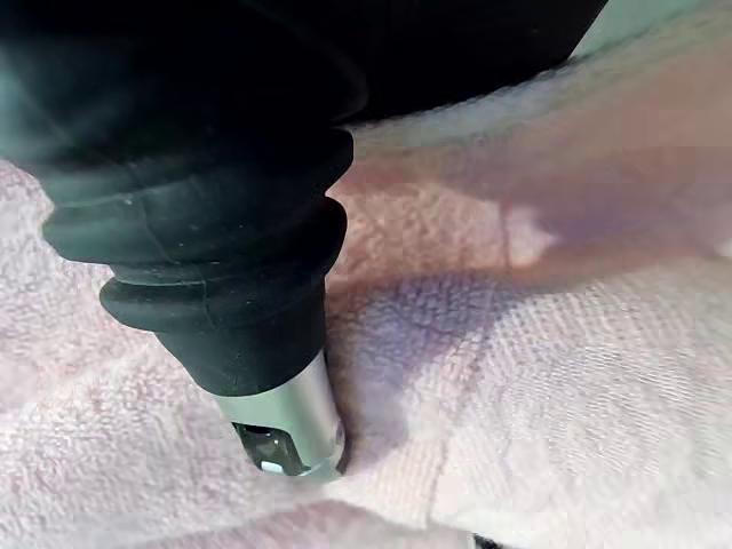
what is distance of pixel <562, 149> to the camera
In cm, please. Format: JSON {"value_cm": 13}
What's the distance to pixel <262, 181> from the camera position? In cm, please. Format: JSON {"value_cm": 6}
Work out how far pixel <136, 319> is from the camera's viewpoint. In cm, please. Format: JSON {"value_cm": 6}
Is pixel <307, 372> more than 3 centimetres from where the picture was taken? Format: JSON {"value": true}
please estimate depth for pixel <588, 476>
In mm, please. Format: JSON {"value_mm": 93}
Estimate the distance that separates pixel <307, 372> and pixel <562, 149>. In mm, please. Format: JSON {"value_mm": 123}
